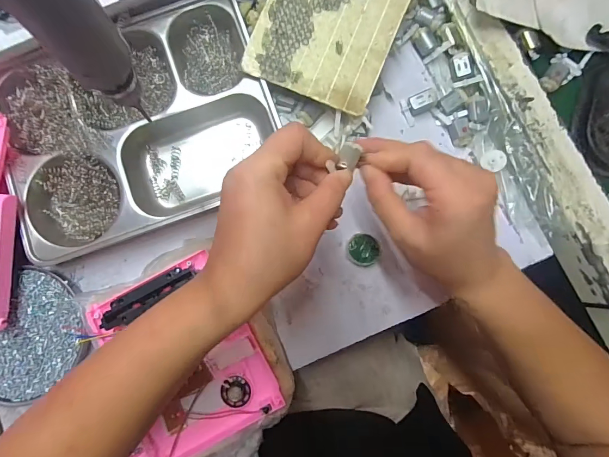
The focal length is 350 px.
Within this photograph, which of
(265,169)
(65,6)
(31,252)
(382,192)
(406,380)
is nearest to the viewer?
(65,6)

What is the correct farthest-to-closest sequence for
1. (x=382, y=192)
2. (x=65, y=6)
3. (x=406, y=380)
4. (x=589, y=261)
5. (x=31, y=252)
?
1. (x=406, y=380)
2. (x=589, y=261)
3. (x=31, y=252)
4. (x=382, y=192)
5. (x=65, y=6)

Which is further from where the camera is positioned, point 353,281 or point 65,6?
point 353,281

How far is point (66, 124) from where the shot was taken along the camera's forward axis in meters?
0.33

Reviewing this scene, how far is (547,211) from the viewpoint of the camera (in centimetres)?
38.1

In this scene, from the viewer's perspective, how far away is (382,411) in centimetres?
43.0

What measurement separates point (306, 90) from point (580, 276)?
13.74 inches

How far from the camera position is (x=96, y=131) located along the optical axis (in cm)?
32.8

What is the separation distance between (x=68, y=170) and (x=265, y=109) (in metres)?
0.21

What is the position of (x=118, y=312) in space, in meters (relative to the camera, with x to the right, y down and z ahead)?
(-0.172, 0.077, 0.306)

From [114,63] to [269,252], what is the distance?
133mm

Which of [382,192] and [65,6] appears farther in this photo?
[382,192]

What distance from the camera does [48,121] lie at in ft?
1.08

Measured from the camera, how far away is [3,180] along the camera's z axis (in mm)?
319

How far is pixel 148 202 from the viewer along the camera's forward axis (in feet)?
1.15

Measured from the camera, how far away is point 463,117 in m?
0.39

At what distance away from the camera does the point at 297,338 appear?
1.217 ft

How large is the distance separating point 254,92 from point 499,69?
10.18 inches

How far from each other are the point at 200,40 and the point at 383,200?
277 millimetres

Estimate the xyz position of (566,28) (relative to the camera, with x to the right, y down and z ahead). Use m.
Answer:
(0.277, -0.215, 0.400)

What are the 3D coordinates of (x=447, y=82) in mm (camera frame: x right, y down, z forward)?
(155, -162, 400)

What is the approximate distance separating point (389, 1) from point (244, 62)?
16.1 centimetres

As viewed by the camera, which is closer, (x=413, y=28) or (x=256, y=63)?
(x=256, y=63)
